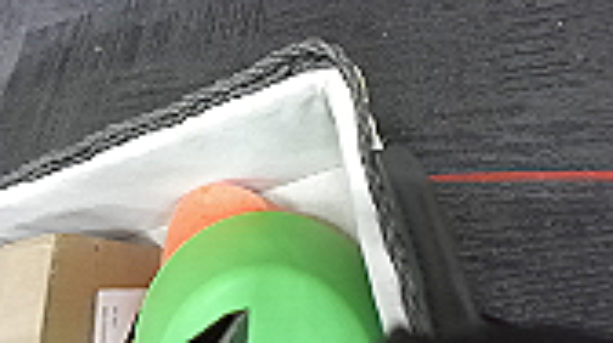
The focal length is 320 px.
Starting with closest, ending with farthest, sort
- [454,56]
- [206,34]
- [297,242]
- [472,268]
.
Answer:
[297,242]
[472,268]
[454,56]
[206,34]

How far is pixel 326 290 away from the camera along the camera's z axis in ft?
0.63

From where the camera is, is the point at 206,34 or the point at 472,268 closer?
the point at 472,268

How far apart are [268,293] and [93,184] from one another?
18.4 cm

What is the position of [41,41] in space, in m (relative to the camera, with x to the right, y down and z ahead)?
(-0.562, -0.291, 0.694)

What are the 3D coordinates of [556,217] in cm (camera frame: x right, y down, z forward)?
(21.9, 3.6, 26.7)

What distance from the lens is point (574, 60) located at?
30.0 centimetres

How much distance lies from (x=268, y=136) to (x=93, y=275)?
0.675 feet

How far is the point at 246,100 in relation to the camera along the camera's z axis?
0.674 feet

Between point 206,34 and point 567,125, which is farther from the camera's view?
point 206,34

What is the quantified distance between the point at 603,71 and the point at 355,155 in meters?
0.29

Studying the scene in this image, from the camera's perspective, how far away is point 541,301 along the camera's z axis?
254 mm

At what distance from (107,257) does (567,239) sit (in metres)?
0.41

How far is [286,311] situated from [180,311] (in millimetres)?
61

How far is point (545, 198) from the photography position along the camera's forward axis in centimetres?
27.4

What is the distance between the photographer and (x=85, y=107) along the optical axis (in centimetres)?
55.9

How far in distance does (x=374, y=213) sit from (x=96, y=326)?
271 mm

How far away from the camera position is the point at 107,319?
28.7cm

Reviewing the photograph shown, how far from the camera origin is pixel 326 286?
194 millimetres

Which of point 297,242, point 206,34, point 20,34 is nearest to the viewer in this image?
point 297,242

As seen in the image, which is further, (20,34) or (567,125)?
(20,34)

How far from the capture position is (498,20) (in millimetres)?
339

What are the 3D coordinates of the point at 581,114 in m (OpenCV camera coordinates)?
(0.256, -0.054, 0.284)
